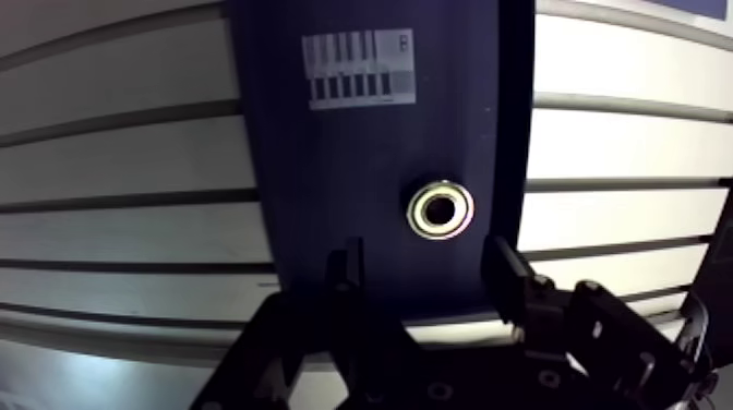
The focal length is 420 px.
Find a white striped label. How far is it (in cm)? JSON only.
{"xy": [360, 68], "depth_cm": 18.5}
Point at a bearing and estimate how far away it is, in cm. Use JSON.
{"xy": [441, 209], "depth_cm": 21.7}
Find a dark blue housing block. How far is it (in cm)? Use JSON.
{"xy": [326, 164], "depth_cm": 20.8}
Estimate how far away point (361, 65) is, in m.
0.184
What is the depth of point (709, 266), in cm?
25.9
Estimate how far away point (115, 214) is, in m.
0.231
